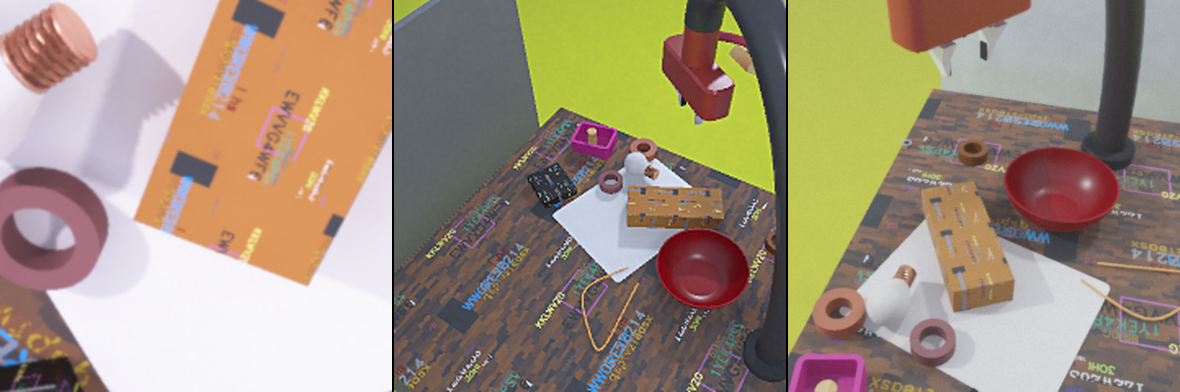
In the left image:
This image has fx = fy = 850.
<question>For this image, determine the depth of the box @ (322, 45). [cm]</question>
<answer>The camera is 31.2 cm from the box @ (322, 45).</answer>
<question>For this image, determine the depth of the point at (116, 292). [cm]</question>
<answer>The camera is 42.5 cm from the point at (116, 292).</answer>
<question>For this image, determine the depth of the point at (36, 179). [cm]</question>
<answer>The camera is 38.7 cm from the point at (36, 179).</answer>
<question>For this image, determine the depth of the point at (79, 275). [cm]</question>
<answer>The camera is 40.0 cm from the point at (79, 275).</answer>
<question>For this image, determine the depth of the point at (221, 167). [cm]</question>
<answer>The camera is 34.0 cm from the point at (221, 167).</answer>
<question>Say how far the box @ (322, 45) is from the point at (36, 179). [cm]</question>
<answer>Somewhere around 14.4 cm.</answer>
